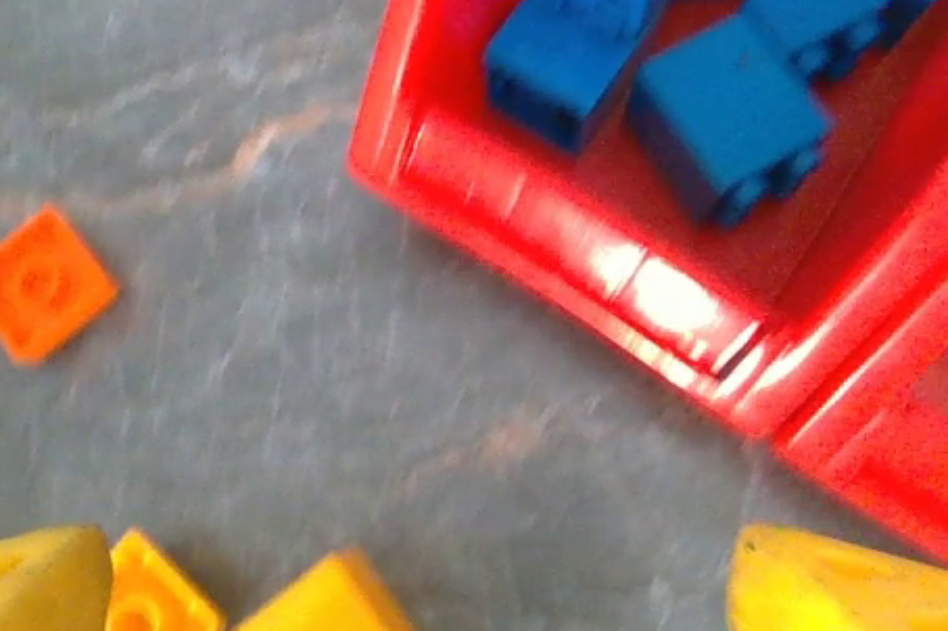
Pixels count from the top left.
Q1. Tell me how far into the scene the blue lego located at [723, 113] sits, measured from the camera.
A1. 19.7 cm

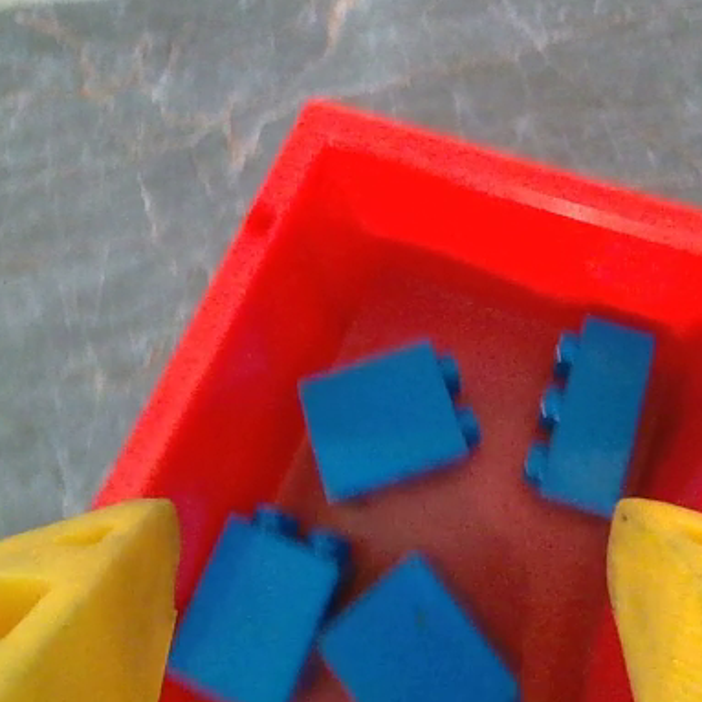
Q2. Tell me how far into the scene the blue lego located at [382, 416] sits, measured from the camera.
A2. 18.8 cm

